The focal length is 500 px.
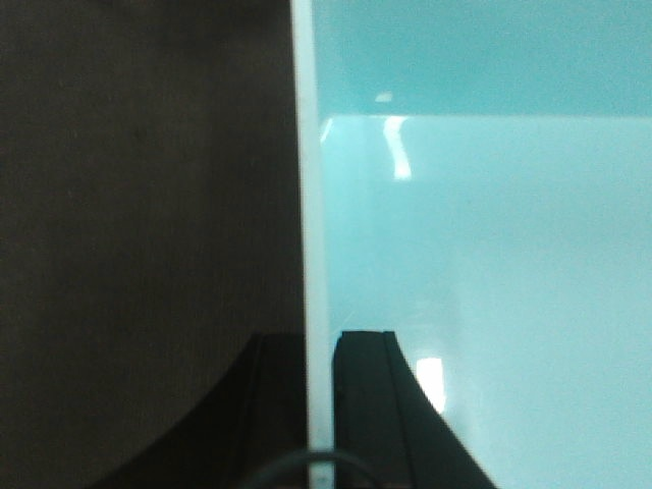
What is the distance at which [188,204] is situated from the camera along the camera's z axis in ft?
1.151

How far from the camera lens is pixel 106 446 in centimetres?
28.6

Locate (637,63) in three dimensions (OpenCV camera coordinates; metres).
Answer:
(0.127, -0.063, 0.200)

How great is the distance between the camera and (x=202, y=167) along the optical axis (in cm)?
36.4

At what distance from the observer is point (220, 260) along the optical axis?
33.4 cm

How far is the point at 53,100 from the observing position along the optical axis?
1.244 ft

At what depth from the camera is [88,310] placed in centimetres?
31.8

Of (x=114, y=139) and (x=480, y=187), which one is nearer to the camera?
(x=480, y=187)

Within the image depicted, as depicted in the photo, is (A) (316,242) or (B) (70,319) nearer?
(A) (316,242)

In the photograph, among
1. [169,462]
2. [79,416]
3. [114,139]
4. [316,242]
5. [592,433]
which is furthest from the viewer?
[114,139]

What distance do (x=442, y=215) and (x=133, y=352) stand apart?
0.208 meters

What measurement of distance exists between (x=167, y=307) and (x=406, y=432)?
0.879ft

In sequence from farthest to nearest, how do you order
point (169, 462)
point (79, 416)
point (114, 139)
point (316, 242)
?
point (114, 139) → point (79, 416) → point (316, 242) → point (169, 462)

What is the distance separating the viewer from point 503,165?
213 millimetres

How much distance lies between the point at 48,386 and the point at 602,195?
0.307 m

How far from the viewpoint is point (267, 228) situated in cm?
34.2

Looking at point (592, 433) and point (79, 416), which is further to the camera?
point (79, 416)

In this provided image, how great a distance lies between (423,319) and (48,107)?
0.324m

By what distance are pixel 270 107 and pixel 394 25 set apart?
0.213m

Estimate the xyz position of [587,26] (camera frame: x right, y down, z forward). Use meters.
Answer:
(0.100, -0.072, 0.185)

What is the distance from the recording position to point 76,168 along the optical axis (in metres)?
0.359

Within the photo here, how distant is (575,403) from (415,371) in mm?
60

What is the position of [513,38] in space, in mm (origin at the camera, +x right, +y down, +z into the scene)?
(74, -69, 189)
